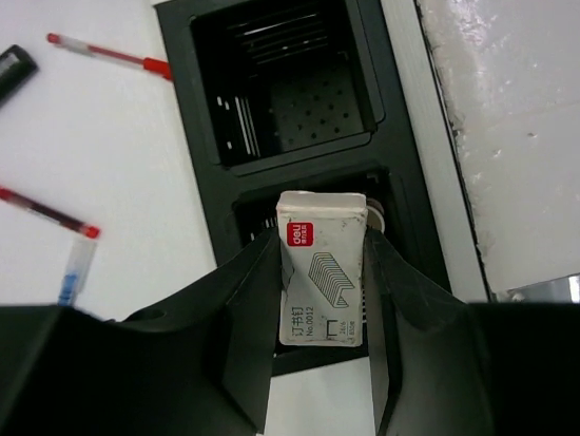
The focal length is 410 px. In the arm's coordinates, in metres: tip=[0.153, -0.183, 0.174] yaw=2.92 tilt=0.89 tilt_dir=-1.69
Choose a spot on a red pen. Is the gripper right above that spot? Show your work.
Red pen: at (8, 195)
Where the gripper would land: (320, 239)
Error right in the image ≈ -0.280 m
Error up in the image ≈ 0.015 m
Image right, in the arm's axes = (cos(yaw), sin(yaw)) = (cos(2.92), sin(2.92)) = (-0.976, 0.220)
Image up, in the arm's axes = (-sin(yaw), cos(yaw)) = (-0.220, -0.976)
Move = error right × image right + error up × image up = -0.280 × (-0.976, 0.220) + 0.015 × (-0.220, -0.976) = (0.270, -0.076) m
Target = tip + move = (0.153, -0.183) + (0.270, -0.076) = (0.423, -0.259) m
Distance to move = √(0.270² + (-0.076)²) = 0.280 m
Lined up (within 0.02 m)? 0.280 ≥ 0.02, so no
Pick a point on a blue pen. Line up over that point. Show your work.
Blue pen: at (83, 250)
Where the gripper would land: (320, 239)
Error right in the image ≈ -0.221 m
Error up in the image ≈ -0.030 m
Image right, in the arm's axes = (cos(yaw), sin(yaw)) = (cos(2.92), sin(2.92)) = (-0.976, 0.220)
Image up, in the arm's axes = (-sin(yaw), cos(yaw)) = (-0.220, -0.976)
Move = error right × image right + error up × image up = -0.221 × (-0.976, 0.220) + (-0.030) × (-0.220, -0.976) = (0.222, -0.019) m
Target = tip + move = (0.153, -0.183) + (0.222, -0.019) = (0.375, -0.202) m
Distance to move = √(0.222² + (-0.019)²) = 0.223 m
Lined up before the move (within 0.02 m)? 0.223 ≥ 0.02, so no
